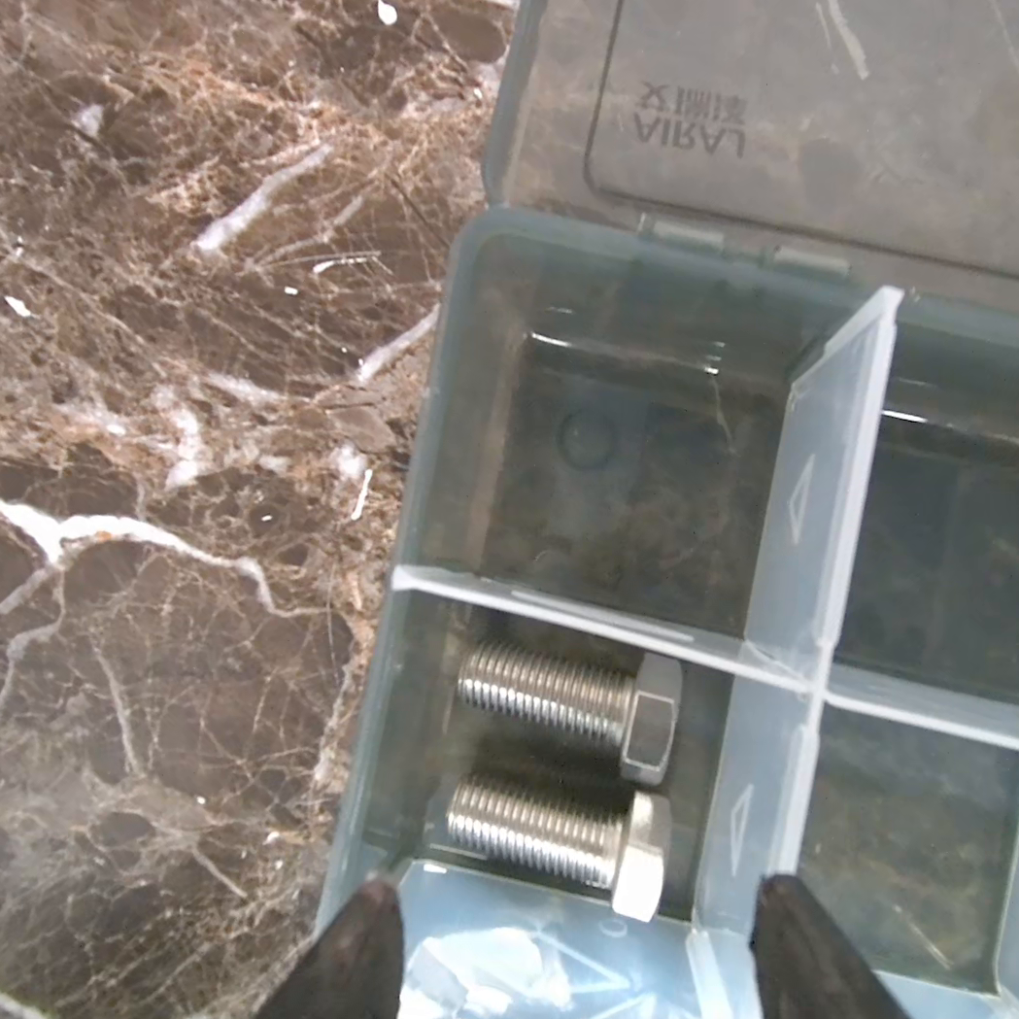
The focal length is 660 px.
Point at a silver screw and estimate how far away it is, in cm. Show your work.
Pixel: (603, 849)
Endpoints: (451, 801), (663, 862)
Size in pixels = √((663 − 451)² + (862 − 801)²) = 221 px
True size ≈ 4.9 cm
Depth = focal length × true size / size in pixels = 660 × 4.9 / 221 = 14.6 cm
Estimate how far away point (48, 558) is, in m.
0.17
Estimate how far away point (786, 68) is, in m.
0.17
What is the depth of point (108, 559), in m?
0.17
